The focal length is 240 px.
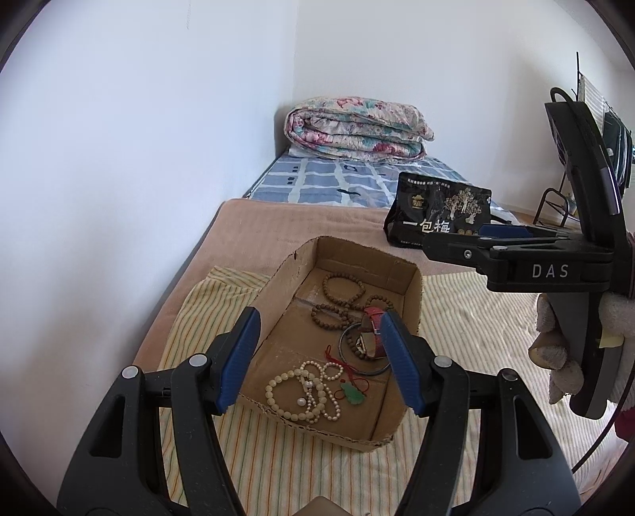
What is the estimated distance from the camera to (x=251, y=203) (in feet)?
1.921

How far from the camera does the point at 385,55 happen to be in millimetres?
1178

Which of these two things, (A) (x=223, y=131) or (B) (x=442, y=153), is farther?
(B) (x=442, y=153)

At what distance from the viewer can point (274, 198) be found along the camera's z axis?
2.236 ft

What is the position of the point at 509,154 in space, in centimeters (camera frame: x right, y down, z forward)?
(158.8, -79.6, 145.3)

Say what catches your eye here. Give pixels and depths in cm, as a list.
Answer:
- box [413, 294]: 31.3 cm

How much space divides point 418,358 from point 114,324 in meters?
0.335

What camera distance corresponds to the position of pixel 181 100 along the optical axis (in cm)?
31.4

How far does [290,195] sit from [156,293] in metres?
0.489

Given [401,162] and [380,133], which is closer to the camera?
[380,133]

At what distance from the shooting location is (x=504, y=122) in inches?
51.66

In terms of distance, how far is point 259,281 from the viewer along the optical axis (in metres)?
0.372

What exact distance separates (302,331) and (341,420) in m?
0.126

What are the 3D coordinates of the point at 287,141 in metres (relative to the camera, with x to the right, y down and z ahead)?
(-0.179, -0.645, 1.340)

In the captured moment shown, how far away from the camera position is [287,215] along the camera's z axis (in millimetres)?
563

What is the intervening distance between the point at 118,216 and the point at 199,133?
261 mm

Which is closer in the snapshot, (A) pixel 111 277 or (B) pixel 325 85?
(A) pixel 111 277

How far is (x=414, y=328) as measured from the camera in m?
0.252
